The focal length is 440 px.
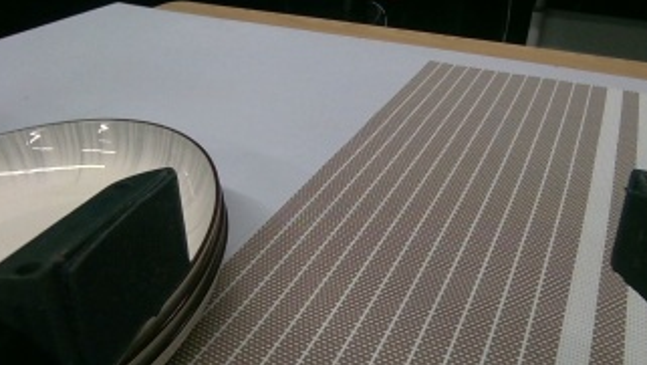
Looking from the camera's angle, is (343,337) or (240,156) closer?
(343,337)

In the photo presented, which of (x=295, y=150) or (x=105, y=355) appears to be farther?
(x=295, y=150)

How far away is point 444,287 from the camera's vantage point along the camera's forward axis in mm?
194

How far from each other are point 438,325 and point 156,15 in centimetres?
54.4

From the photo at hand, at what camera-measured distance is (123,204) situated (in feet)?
0.250

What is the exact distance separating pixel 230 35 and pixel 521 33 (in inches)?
53.36

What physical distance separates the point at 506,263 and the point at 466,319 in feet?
0.127

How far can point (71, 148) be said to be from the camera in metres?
0.255

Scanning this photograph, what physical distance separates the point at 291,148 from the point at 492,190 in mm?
134

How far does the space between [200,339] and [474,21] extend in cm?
168.0

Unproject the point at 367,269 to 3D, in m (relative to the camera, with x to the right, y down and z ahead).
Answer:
(0.022, 0.041, 0.208)

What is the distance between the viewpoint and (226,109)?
0.353m

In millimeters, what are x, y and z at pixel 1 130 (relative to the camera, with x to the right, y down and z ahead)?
(-247, -41, 356)

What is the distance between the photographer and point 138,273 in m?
0.077

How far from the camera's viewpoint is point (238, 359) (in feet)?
0.585

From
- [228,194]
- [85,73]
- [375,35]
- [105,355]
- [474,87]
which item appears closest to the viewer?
[105,355]

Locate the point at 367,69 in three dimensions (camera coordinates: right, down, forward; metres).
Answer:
(0.041, -0.103, 0.395)

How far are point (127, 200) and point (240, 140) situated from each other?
0.793 feet

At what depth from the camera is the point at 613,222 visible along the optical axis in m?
0.212

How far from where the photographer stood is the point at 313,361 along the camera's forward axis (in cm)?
17.3

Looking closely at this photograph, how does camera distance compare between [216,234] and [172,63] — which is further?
[172,63]

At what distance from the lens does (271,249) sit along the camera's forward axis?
8.88 inches

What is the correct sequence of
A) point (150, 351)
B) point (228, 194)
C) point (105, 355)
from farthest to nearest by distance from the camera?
1. point (228, 194)
2. point (150, 351)
3. point (105, 355)
